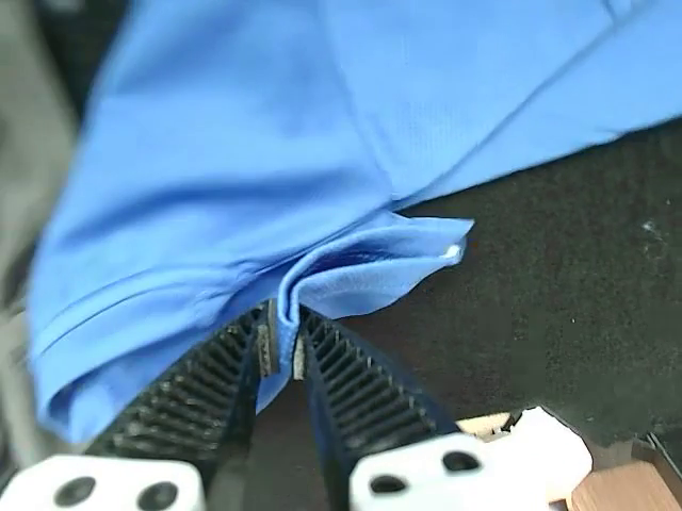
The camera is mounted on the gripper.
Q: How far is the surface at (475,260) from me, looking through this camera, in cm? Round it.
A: 21 cm
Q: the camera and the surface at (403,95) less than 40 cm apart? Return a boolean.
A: true
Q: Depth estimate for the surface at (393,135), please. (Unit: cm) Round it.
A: 17 cm
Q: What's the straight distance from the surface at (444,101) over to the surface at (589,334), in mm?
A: 137 mm
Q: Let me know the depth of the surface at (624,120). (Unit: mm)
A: 177 mm
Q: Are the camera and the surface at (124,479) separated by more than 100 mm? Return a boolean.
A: false
